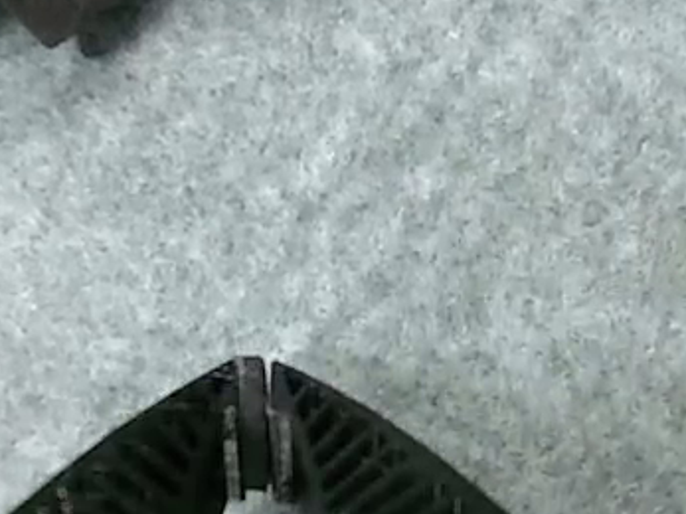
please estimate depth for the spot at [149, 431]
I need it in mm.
115 millimetres
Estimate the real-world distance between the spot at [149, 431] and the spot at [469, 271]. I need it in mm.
73 millimetres
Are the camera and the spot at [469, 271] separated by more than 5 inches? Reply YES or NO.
YES
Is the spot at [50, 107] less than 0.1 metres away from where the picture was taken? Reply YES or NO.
NO
